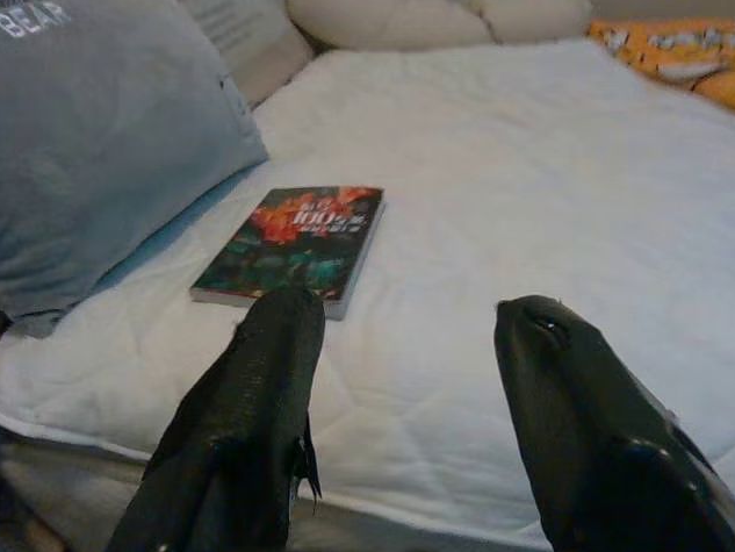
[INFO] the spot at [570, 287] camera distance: 431 mm
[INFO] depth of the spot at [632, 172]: 602 mm
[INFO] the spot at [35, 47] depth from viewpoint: 410 mm
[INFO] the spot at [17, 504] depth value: 478 mm
